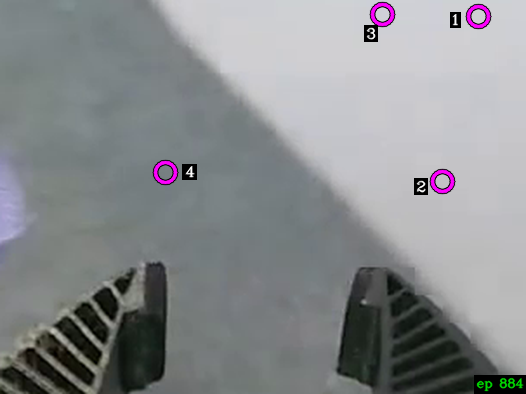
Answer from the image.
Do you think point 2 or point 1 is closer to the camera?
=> point 1
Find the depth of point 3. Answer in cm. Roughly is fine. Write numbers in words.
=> forty-five centimetres
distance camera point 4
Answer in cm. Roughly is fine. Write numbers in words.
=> forty-eight centimetres
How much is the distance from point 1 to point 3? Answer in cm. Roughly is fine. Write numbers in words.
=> six centimetres
